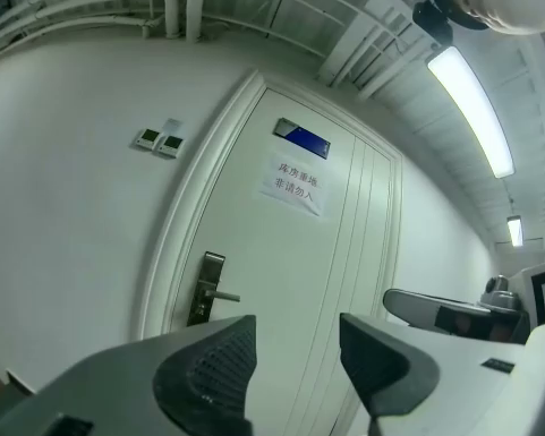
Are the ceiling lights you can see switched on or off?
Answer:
The ceiling lights are switched on.
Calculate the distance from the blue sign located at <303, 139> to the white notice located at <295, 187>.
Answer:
26.5 centimeters
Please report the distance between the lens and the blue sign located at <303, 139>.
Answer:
80.1 centimeters
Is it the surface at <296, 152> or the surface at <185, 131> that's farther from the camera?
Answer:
The surface at <296, 152>
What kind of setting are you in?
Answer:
Indoors, in a white-walled room or corridor
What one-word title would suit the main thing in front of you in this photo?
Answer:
Door
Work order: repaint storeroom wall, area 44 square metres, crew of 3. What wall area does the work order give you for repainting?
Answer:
The work order gives a wall area of 44 square metres.
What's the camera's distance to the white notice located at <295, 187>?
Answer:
73.6 centimeters
